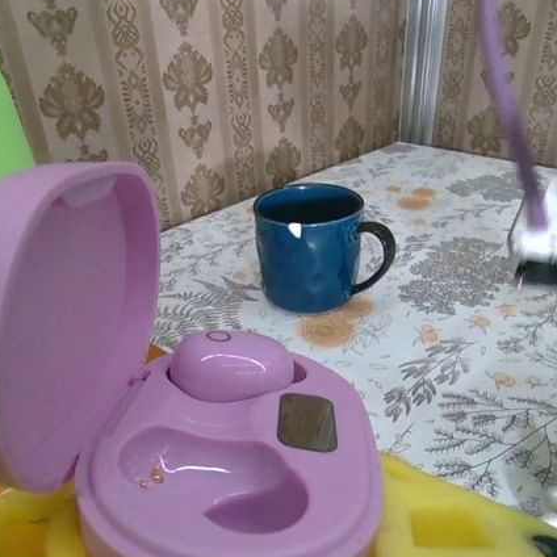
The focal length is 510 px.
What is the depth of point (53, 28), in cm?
47.2
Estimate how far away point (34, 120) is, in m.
0.49
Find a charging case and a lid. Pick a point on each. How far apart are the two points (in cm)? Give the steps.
Charging case: pixel (220, 505), depth ~ 6.4 cm
Lid: pixel (45, 290), depth ~ 7.1 cm
Offset across the image ~ 3.6 cm
Depth offset = 7.1 - 6.4 = 0.7 cm
Straight-line distance = sqrt(offset across the image**2 + depth offset**2) = sqrt(3.6**2 + 0.7**2) = 3.7 cm
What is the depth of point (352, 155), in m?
0.81
